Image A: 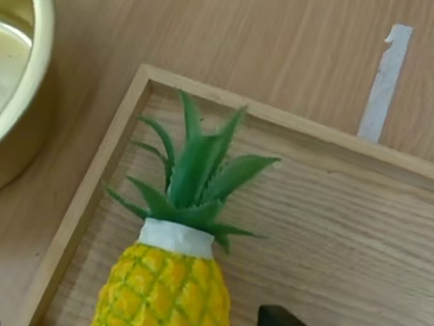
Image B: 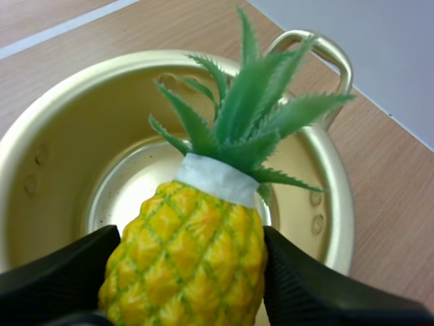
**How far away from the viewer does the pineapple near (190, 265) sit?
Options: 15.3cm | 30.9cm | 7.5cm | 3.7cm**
7.5cm

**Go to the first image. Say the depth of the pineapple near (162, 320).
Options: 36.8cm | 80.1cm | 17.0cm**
17.0cm

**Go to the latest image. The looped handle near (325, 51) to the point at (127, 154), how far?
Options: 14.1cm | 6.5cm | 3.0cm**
14.1cm

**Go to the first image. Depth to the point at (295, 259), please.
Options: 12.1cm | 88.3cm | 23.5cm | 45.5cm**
23.5cm

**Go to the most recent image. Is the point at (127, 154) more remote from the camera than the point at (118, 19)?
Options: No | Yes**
No

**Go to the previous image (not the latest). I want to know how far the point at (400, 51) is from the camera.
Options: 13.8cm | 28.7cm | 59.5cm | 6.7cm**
28.7cm

